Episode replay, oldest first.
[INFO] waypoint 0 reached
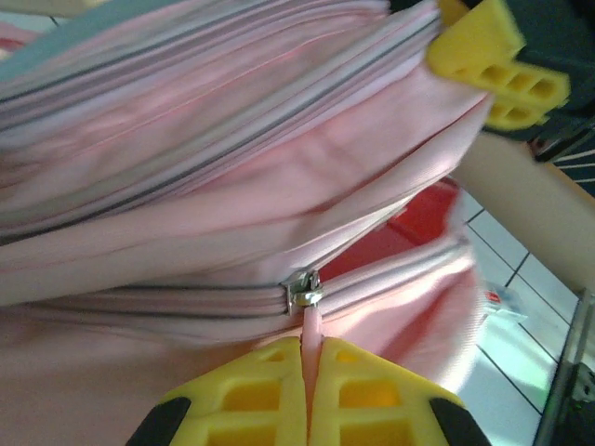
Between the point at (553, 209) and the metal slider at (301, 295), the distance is 68.4 cm.
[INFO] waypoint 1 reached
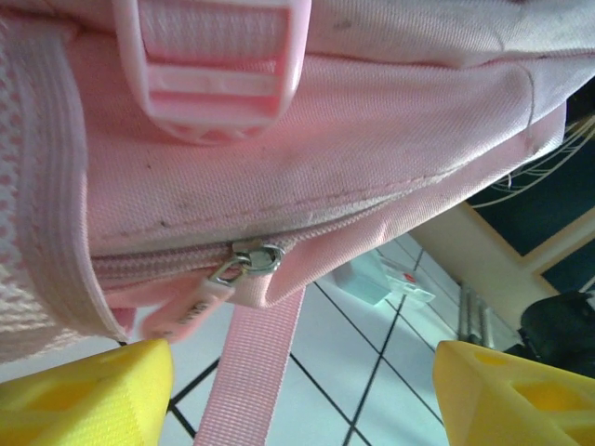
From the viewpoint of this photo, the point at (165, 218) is 7.0 cm away.
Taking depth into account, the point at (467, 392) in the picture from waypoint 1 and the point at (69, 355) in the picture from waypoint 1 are 18.1 cm apart.
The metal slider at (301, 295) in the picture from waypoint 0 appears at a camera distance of 9.2 cm.
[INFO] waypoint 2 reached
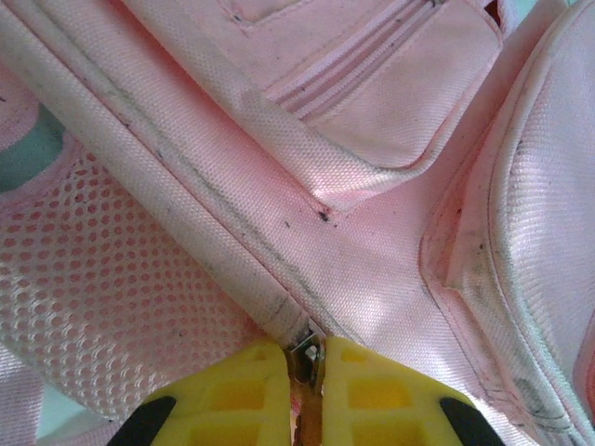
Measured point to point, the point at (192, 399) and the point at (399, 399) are 3.8 cm apart.
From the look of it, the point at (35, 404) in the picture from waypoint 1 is 6.5 cm from the camera.
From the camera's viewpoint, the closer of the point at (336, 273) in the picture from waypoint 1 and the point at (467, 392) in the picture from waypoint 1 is the point at (467, 392) in the picture from waypoint 1.
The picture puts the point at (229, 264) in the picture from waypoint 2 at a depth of 9.6 cm.
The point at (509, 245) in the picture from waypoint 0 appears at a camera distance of 59.3 cm.
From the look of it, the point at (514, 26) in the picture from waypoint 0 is 15.3 cm from the camera.
